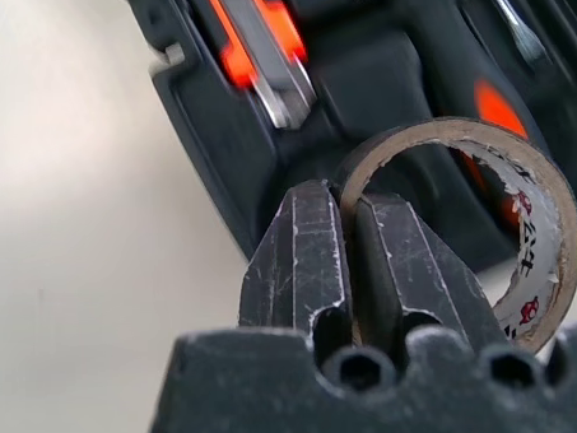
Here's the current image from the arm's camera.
Question: What's the range from the camera to the spot at pixel (x=370, y=9) (metres)? Just the number.
Answer: 0.178

Question: Let me know the depth of the spot at pixel (x=327, y=287). I need it in metres. Just the number.
Answer: 0.064

Question: Can you tell how far the spot at pixel (x=194, y=49) is from the camera (metres)? Just the number.
Answer: 0.170

Question: Please tell me the depth of the spot at pixel (x=507, y=312) as seen from the camera. I need it in metres. Just the number.
Answer: 0.100

Question: depth of the spot at pixel (x=469, y=101)
I need it in metres. Just the number.
Answer: 0.162

Question: Give me the range from the camera to the spot at pixel (x=497, y=43). I need it in metres. Just the number.
Answer: 0.172

Question: The spot at pixel (x=550, y=228) — depth (metres)? Just the number.
Answer: 0.095

